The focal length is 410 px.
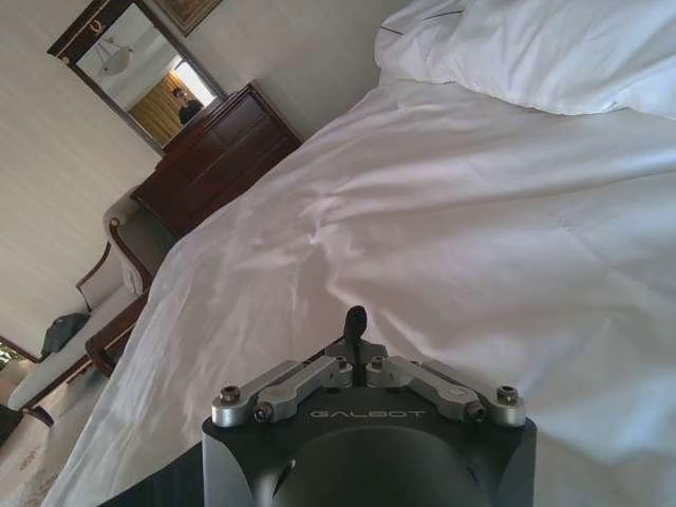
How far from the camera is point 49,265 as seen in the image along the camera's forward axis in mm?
3527

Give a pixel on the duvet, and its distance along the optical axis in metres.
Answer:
[444, 222], 0.498 metres

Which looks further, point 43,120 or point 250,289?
point 43,120

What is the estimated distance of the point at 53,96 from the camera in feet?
9.79

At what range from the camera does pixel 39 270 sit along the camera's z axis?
11.598 ft

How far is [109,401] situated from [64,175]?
9.929ft

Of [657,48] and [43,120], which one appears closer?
[657,48]

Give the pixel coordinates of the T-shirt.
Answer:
(160, 489)

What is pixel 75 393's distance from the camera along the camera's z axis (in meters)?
3.56

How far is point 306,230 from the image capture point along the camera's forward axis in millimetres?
779

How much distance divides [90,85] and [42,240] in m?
1.39

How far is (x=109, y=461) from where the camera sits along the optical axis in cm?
63.0

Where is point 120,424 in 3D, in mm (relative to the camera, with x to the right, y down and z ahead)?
(-378, 298, 728)

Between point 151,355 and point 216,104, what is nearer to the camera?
point 151,355

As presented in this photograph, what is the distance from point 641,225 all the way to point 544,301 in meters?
0.09

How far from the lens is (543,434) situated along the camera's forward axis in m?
0.26

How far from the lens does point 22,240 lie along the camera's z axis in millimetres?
3407

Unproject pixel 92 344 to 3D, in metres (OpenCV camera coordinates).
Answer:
(-0.985, 0.361, 1.673)

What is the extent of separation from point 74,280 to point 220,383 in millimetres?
3704
